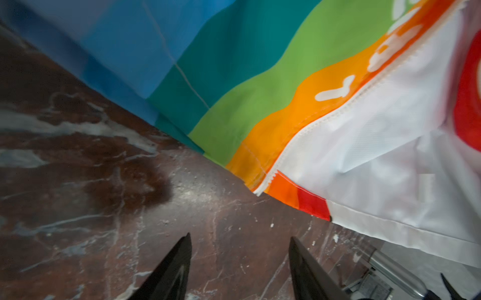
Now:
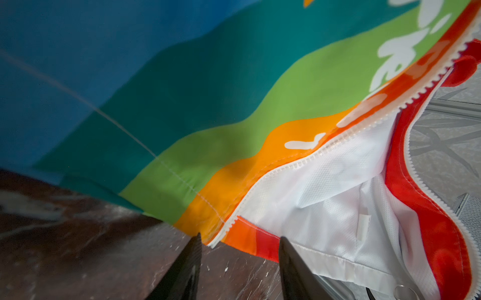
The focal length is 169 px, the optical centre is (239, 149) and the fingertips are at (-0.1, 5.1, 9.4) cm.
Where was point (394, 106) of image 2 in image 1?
[430, 34]
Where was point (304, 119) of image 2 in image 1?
[330, 66]
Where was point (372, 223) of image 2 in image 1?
[438, 183]
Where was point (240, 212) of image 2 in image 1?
[279, 166]
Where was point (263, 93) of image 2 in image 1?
[285, 39]
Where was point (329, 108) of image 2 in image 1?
[352, 47]
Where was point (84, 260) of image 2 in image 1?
[170, 187]
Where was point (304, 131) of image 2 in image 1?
[331, 80]
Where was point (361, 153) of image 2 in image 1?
[407, 105]
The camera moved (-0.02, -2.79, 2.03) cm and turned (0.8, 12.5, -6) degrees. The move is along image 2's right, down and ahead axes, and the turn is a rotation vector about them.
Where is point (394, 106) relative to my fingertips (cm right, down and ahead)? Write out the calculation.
Match in image 1: (430, 34)
Lens distortion: small, but non-square pixels can throw off triangulation
Depth by eye ≈ 10.8 cm
Right of the camera = (x - centre x) · depth / focal length = (394 - 239) · 10.8 / 169 = 9.9 cm
Down from the camera = (y - centre y) · depth / focal length = (106 - 149) · 10.8 / 169 = -2.7 cm
Offset = (right, down, depth) - fingertips = (9.9, -2.7, 10.8) - (-0.1, 5.1, 9.4) = (10.0, -7.8, 1.4) cm
Would closing now pinch that exact spot? no
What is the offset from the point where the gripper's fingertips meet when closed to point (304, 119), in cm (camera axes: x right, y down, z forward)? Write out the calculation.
Match in image 1: (330, 66)
Lens distortion: small, but non-square pixels can throw off triangulation
Depth by eye ≈ 10.1 cm
Right of the camera = (x - centre x) · depth / focal length = (304 - 239) · 10.1 / 169 = 3.9 cm
Down from the camera = (y - centre y) · depth / focal length = (119 - 149) · 10.1 / 169 = -1.8 cm
Offset = (right, down, depth) - fingertips = (3.9, -1.8, 10.1) - (-0.1, 5.1, 9.4) = (4.0, -6.9, 0.7) cm
Would closing now pinch that exact spot? no
